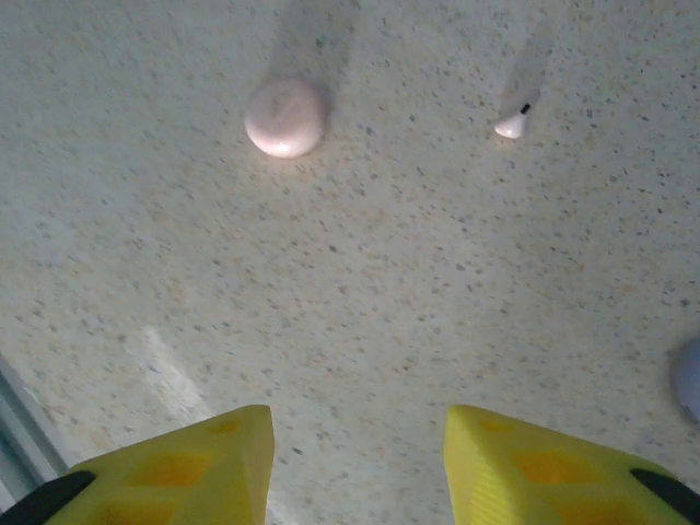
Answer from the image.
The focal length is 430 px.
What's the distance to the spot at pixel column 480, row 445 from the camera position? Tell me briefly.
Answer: Its depth is about 2.8 inches.
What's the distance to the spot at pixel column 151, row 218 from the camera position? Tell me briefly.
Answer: Its depth is about 10.5 inches.
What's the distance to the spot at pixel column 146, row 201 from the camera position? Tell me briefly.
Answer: Its depth is about 10.6 inches.
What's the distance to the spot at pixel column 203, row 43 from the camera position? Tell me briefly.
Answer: Its depth is about 11.3 inches.
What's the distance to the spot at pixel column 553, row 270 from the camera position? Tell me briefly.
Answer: Its depth is about 8.8 inches.
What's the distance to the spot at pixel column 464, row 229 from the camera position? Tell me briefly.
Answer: Its depth is about 9.3 inches.
